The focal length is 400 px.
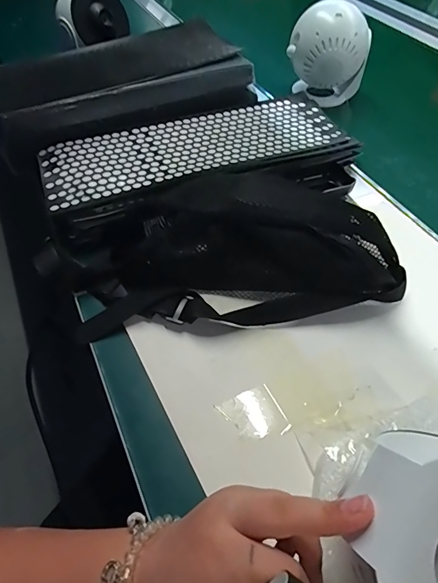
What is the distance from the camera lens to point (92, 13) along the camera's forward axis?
630 millimetres

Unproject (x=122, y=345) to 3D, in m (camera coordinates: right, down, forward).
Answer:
(-0.089, 0.050, 0.367)

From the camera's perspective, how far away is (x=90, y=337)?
37.1cm

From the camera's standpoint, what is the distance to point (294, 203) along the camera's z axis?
382 millimetres

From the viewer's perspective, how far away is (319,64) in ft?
1.94

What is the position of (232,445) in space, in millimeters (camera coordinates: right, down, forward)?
(11, 122, 313)

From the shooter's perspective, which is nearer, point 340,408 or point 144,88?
point 340,408

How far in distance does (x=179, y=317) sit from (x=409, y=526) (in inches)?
9.72

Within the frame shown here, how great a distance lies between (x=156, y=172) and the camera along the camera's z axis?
1.509 ft

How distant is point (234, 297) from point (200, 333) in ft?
0.18

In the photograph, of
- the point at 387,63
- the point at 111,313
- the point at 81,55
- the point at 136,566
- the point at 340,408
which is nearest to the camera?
the point at 136,566

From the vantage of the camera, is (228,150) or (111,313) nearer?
(111,313)

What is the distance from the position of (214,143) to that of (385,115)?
0.74 meters

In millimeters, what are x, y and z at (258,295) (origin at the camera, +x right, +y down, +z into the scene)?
(40, 4, 401)

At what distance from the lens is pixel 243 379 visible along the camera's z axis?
343 millimetres

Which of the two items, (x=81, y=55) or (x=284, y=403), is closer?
(x=284, y=403)

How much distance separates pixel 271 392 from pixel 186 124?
0.37 meters

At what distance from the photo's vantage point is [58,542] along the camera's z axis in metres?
0.28

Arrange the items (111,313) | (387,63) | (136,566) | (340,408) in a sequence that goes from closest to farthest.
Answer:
1. (136,566)
2. (340,408)
3. (111,313)
4. (387,63)

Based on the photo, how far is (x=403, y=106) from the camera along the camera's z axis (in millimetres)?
1004

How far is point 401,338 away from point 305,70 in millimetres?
454

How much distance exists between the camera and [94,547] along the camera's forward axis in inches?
10.41

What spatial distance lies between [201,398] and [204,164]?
0.28 metres
